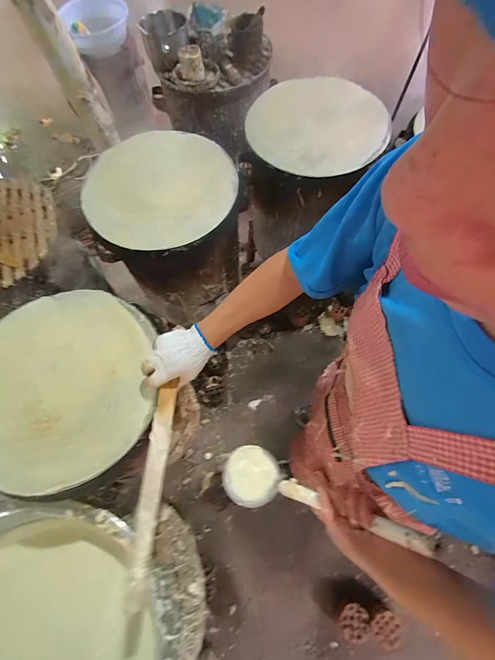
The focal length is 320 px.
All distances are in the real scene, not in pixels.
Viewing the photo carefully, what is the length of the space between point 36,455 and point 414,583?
0.596 metres

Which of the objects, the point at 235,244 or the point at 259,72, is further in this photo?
the point at 259,72

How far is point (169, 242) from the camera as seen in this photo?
2.464 feet

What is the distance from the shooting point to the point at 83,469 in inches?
21.97

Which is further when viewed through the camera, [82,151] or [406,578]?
[82,151]

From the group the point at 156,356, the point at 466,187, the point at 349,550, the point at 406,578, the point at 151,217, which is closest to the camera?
the point at 466,187

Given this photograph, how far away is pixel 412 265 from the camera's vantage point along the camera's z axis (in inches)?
4.93

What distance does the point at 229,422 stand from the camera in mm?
1365

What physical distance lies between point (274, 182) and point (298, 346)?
29.75 inches

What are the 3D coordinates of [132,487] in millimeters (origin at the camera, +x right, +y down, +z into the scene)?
(-280, 383, 782)

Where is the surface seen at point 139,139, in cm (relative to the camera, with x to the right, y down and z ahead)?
(-29.7, -52.5, 88.5)

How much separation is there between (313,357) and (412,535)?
3.729ft

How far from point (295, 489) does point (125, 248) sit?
0.637 metres

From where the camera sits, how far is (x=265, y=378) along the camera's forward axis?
1.453 meters

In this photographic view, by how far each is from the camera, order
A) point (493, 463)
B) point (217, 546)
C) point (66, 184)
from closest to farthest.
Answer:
point (493, 463)
point (217, 546)
point (66, 184)

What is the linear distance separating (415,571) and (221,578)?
41.16 inches

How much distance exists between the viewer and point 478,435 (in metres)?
0.207

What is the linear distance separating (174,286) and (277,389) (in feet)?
2.350

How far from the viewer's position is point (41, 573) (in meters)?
0.710

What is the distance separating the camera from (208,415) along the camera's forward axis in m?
1.371

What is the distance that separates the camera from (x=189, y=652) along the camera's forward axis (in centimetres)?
67.1

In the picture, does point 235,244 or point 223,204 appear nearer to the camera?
point 223,204

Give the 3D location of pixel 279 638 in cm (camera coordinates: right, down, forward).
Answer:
(10.7, 103.8, 108.1)
